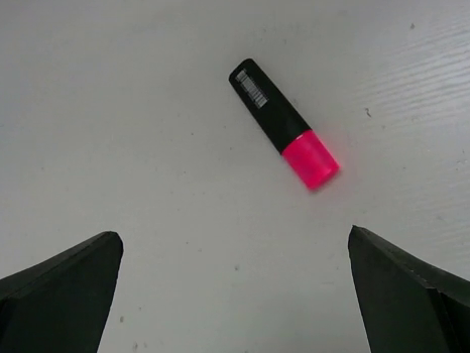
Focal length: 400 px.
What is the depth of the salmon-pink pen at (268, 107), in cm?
29.0
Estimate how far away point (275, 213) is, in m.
0.288
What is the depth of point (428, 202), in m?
0.244
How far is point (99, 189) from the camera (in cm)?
36.4
